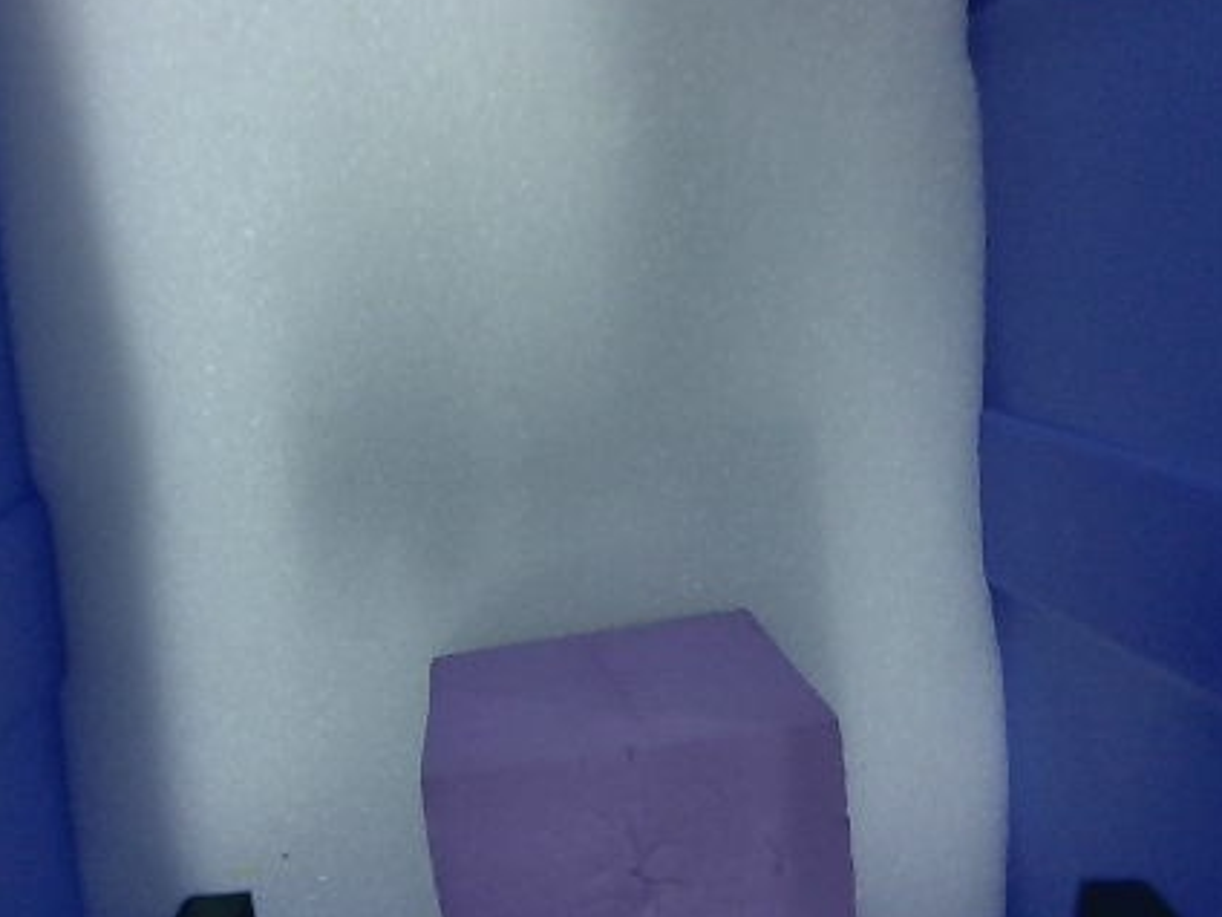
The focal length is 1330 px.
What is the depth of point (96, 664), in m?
0.233
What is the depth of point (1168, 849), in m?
0.197
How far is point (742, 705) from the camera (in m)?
0.192
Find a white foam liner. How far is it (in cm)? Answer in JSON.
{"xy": [462, 266], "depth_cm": 23.1}
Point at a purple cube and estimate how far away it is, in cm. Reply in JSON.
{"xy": [644, 860], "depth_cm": 18.4}
